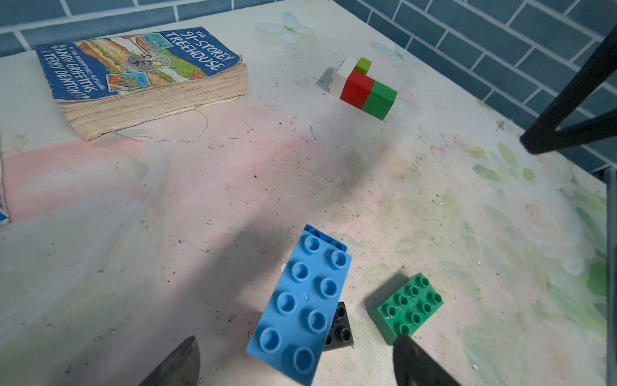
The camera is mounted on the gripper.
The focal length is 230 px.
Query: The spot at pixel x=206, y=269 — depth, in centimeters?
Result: 19.1cm
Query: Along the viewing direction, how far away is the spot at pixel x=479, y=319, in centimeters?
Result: 23.4cm
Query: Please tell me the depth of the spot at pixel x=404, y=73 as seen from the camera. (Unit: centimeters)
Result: 48.5cm
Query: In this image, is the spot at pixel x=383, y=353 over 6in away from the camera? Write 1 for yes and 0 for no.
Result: 1
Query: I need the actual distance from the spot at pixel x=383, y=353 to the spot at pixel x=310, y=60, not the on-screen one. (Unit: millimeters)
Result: 420mm
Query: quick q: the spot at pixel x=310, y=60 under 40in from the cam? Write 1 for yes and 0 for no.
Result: 1
